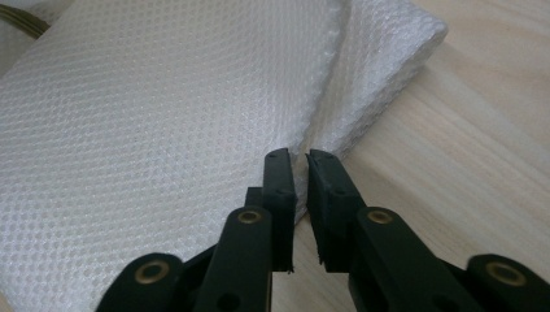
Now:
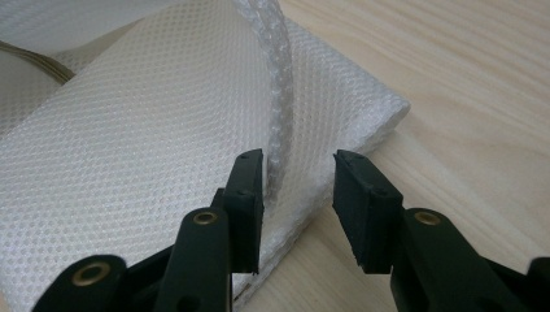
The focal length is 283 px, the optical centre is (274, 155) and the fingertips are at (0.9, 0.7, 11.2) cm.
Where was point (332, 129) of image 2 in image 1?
[347, 70]
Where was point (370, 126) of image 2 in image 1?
[393, 63]
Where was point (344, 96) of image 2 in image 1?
[361, 27]
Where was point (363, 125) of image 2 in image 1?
[384, 62]
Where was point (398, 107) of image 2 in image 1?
[430, 32]
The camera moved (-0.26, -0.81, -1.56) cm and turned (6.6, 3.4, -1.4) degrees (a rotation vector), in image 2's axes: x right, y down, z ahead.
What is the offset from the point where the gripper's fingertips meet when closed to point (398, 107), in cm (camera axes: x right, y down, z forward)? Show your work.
Same point in image 1: (430, 32)
Lens distortion: small
With the camera's turn undone = (430, 32) rotated by (-6.6, -3.4, 1.4) degrees = (405, 75)
Parallax in y = 75 - 107 = -32 px
Pixels from centre = 75 - 155 = -80 px
Depth = (focal length * move down - pixels from centre * move ahead) / parallax = (283 * (-0.81) - (-80) * (-1.56)) / (-32) = (-229.23 - 124.8) / (-32) = -354.03 / (-32) = 11.1 cm
Right of the camera = (x - centre x) * depth / focal length = (398 - 274) * 11.1 / 283 = 4.9 cm
Down from the camera = (y - centre y) * depth / focal length = (107 - 155) * 11.1 / 283 = -1.9 cm
From the fingertips = (right, down, depth) - fingertips = (4.9, -1.9, 11.1) - (0.9, 0.7, 11.2) = (4.0, -2.6, -0.1) cm
Between the fingers? no
